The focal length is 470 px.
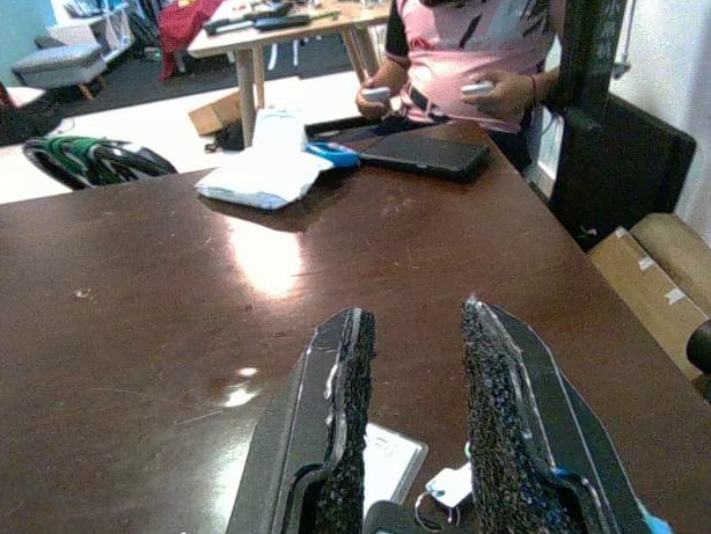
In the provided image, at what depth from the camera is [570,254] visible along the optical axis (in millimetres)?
409

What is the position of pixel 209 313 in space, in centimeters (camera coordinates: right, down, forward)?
(-13.1, 4.1, 42.3)

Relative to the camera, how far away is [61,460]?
1.054 feet

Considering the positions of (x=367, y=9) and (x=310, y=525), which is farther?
(x=367, y=9)

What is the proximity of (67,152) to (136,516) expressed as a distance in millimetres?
687

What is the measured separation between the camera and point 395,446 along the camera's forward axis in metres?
0.29

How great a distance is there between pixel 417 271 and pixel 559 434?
0.36m

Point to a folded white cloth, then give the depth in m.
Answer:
(266, 173), 0.562 m

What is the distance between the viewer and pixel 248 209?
1.849ft

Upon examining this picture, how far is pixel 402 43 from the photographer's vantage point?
3.510ft

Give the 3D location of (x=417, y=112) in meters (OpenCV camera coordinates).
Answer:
(0.132, -0.332, 1.011)

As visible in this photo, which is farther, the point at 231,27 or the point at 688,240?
the point at 231,27

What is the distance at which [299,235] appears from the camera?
503mm

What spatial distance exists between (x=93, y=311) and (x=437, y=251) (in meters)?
0.33

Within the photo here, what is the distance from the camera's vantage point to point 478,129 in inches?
25.06

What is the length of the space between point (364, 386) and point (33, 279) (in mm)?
540

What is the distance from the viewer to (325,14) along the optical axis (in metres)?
1.37

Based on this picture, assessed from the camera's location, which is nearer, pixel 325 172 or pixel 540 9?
pixel 325 172

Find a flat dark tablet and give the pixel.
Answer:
(425, 156)
